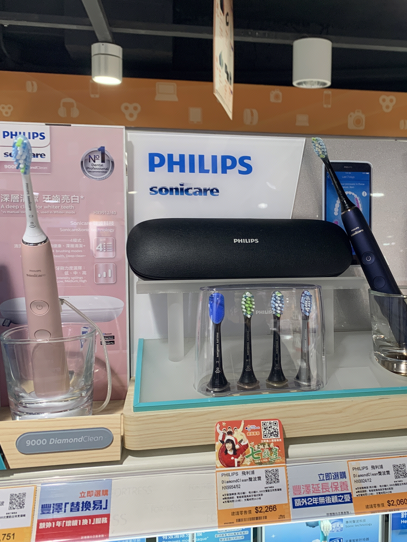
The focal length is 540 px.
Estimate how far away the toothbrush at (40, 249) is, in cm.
45.7
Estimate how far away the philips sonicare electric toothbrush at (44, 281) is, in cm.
45.7
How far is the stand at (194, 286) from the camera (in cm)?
57.0
